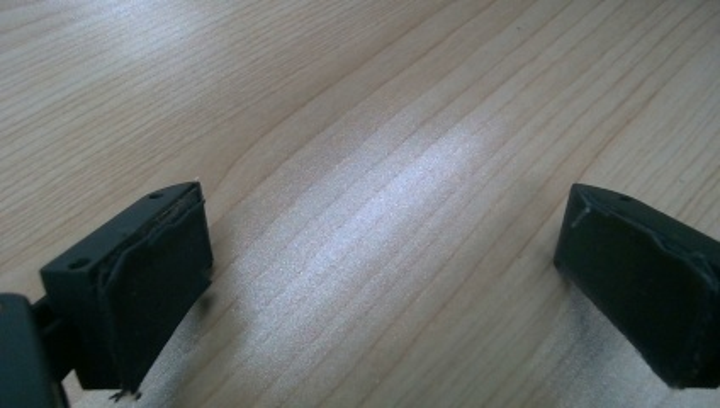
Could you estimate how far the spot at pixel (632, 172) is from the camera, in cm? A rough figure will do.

11 cm

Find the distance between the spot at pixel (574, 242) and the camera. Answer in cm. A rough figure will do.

8 cm

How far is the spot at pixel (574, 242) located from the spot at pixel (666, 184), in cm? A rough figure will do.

6 cm

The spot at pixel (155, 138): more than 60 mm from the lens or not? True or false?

True

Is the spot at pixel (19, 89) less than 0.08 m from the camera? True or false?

False

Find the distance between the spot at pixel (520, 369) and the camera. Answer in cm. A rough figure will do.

9 cm

